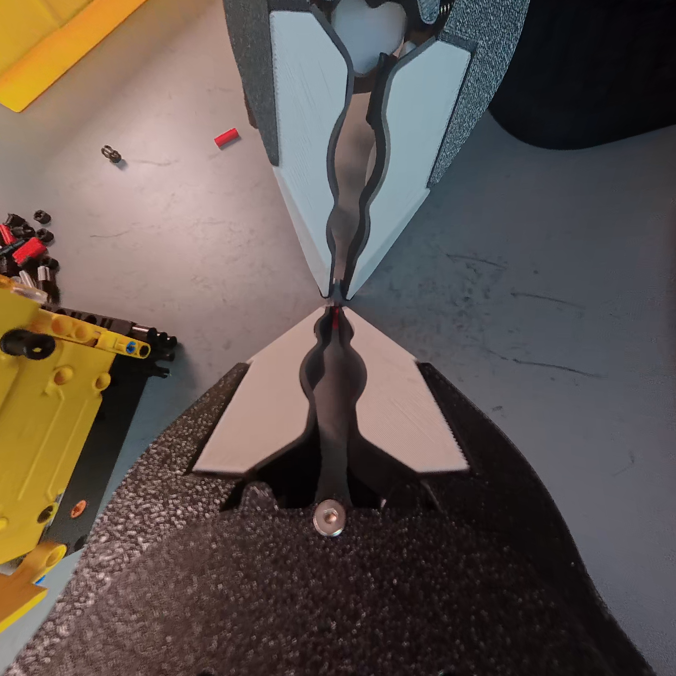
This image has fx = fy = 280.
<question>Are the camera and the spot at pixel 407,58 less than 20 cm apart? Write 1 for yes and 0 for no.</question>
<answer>1</answer>
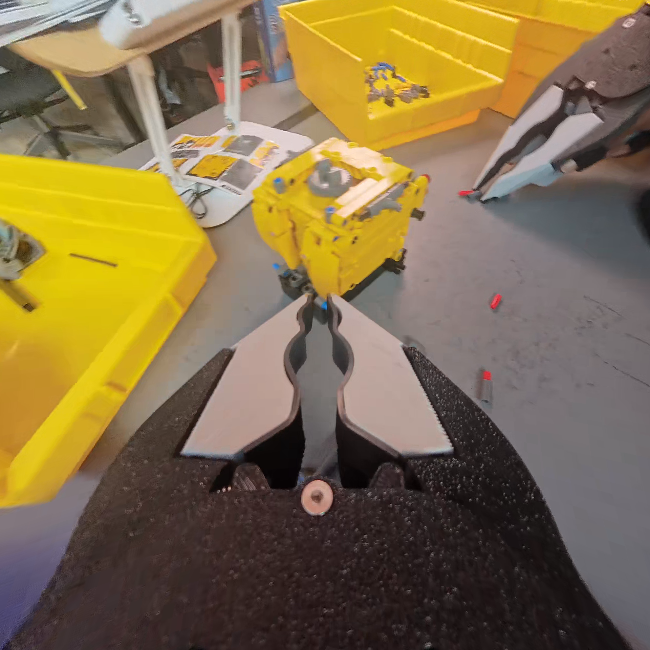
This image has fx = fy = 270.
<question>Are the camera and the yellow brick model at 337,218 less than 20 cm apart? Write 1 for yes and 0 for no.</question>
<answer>1</answer>
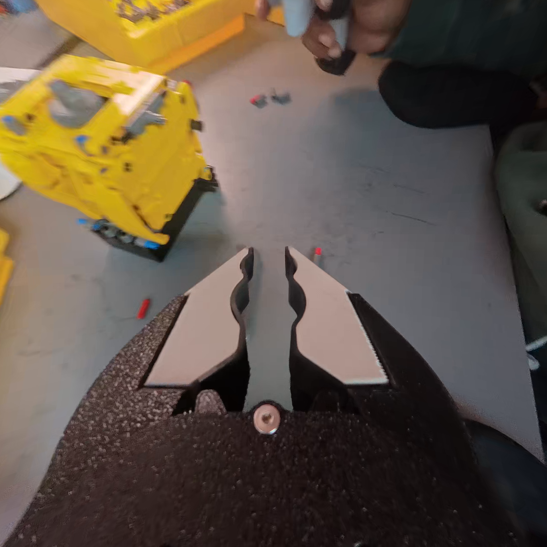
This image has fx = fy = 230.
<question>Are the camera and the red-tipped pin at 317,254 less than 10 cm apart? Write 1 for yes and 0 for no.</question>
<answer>0</answer>
